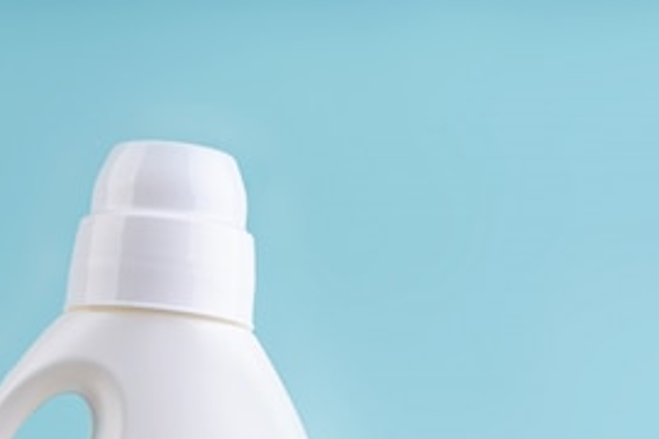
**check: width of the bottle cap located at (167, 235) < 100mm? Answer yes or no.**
Yes

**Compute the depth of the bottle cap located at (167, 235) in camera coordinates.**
1015mm

